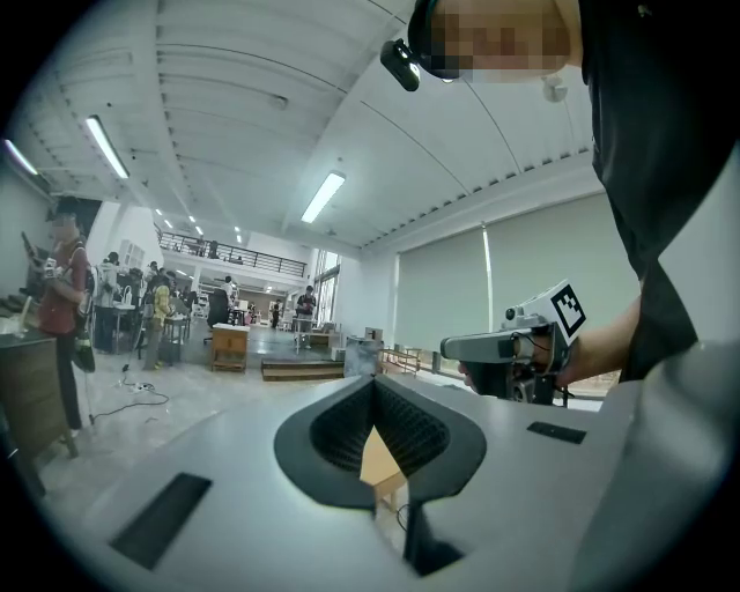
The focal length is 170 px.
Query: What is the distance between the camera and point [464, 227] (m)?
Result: Roughly 2.29 m from the viewpoint.
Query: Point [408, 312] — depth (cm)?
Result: The depth is 309 cm.
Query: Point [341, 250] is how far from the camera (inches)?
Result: Close to 156 in.
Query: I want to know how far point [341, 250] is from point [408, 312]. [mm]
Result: Approximately 2110 mm.
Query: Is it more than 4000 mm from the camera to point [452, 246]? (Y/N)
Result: N
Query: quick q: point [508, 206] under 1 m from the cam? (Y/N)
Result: N
